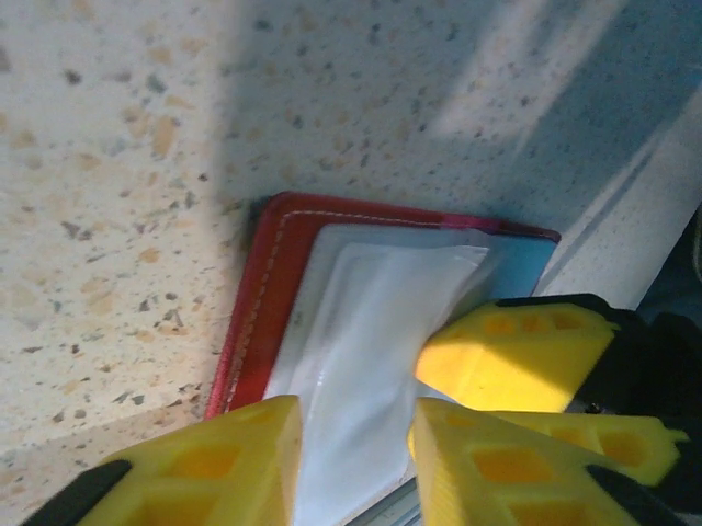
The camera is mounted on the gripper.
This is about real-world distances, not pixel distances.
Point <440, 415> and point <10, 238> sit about 7.3 centimetres from each other.
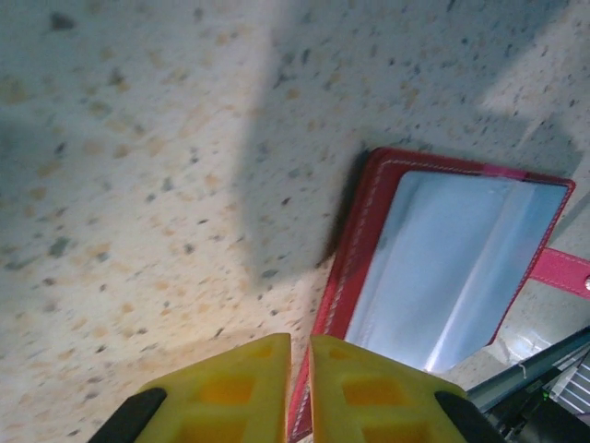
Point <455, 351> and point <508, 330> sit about 11.3 centimetres from each other.
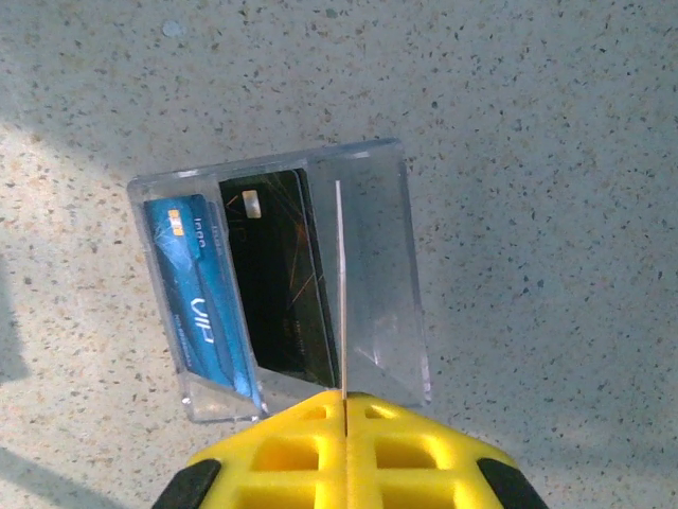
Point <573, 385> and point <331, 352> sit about 16.4 centimetres from each other.
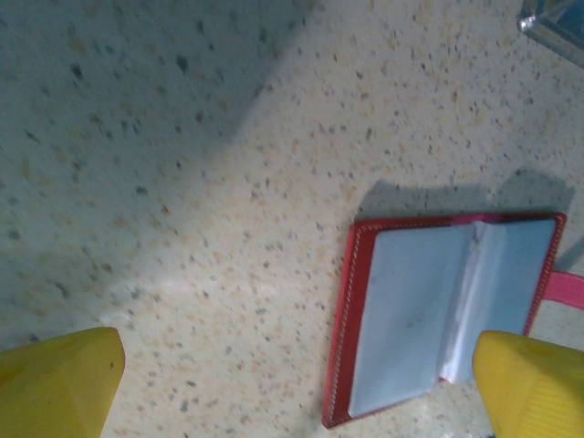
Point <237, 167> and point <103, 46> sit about 5.1 centimetres from each other.
